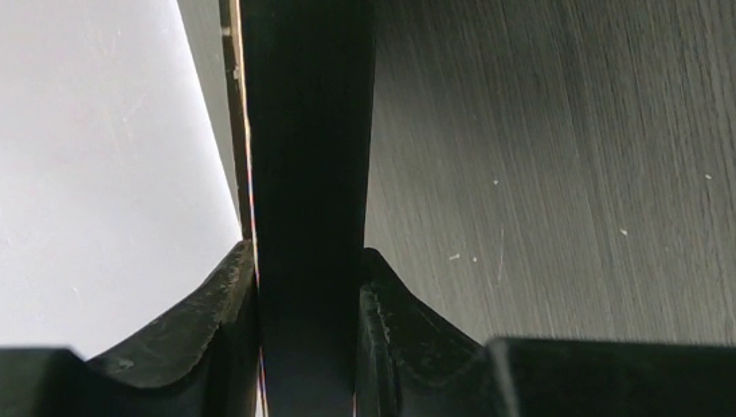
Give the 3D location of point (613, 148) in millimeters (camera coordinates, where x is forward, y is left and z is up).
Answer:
(256, -103, 26)

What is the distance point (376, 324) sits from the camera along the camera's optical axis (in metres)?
0.097

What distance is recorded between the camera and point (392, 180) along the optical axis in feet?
1.286

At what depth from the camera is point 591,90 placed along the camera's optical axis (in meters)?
0.255

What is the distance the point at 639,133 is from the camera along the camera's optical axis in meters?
0.244

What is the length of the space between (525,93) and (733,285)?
0.116 metres

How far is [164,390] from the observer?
0.057m

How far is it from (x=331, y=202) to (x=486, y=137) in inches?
8.78

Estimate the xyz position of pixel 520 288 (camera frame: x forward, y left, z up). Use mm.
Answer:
(328, -82, -43)

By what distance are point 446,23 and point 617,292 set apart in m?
0.156

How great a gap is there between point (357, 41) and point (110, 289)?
2.053 ft

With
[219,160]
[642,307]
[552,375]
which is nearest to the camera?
[552,375]

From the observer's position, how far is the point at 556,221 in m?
0.293

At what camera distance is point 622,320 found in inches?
11.06

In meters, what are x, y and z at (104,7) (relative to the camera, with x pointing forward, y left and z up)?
(0.606, 0.291, 0.221)

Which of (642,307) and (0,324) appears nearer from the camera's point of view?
(642,307)

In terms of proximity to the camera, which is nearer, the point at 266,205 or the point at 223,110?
the point at 266,205

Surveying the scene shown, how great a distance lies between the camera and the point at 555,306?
311 millimetres

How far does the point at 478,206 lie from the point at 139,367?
0.915 feet

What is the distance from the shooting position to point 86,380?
1.55 inches

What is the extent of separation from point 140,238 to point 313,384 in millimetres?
572

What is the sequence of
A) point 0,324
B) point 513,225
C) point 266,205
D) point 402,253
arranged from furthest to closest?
point 0,324 > point 402,253 > point 513,225 > point 266,205
